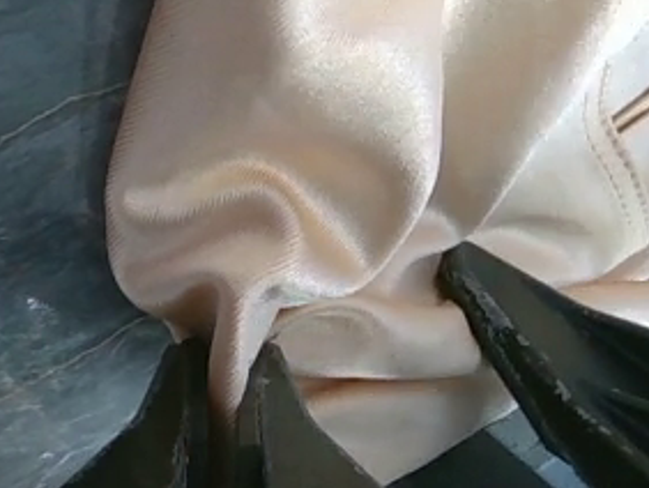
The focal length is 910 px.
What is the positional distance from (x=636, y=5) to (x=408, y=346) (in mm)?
69

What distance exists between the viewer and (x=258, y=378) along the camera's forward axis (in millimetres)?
121

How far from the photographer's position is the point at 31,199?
0.358ft

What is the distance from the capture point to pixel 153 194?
0.11 meters

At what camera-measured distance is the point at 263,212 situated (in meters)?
0.12

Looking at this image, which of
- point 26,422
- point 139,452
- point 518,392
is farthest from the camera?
point 518,392

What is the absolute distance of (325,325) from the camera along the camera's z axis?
15.3 cm

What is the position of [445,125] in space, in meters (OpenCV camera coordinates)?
(0.020, -0.020, 0.153)

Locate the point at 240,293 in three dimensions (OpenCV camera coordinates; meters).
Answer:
(-0.011, 0.007, 0.119)

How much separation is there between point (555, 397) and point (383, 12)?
0.08m

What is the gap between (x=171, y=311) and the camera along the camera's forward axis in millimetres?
131

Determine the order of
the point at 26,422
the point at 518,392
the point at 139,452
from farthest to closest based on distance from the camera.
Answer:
the point at 518,392 → the point at 26,422 → the point at 139,452

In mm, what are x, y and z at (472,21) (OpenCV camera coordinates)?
(22, -34, 139)

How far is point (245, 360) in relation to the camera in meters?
0.13

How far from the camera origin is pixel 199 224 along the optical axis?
0.12 meters

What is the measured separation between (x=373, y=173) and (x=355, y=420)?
0.218ft

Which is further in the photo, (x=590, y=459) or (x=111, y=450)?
(x=590, y=459)

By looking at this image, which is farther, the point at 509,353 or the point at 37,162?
the point at 509,353

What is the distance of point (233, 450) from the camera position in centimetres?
9.7

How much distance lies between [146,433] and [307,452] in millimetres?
19

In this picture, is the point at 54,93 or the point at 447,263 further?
the point at 447,263

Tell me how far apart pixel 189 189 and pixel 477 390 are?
9.6 centimetres

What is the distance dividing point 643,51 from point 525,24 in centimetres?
5.6
